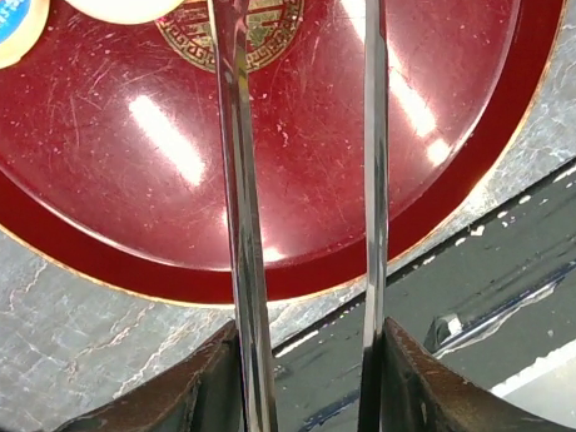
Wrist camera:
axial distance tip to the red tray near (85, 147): 12.1 cm
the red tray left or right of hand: left
